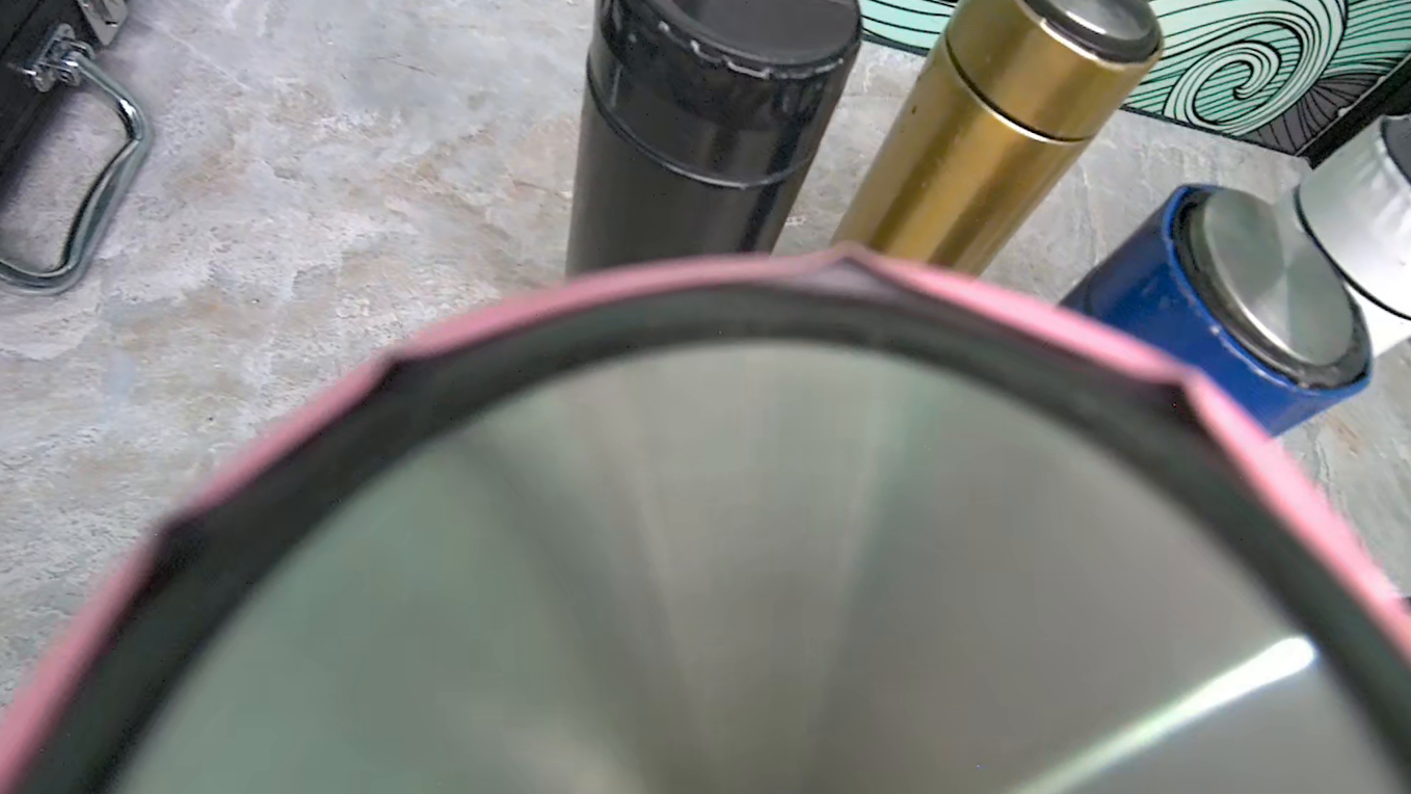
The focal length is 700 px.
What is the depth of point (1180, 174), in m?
0.635
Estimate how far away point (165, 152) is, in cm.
34.5
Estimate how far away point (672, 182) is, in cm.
17.4
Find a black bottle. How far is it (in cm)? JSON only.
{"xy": [723, 44], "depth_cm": 14.9}
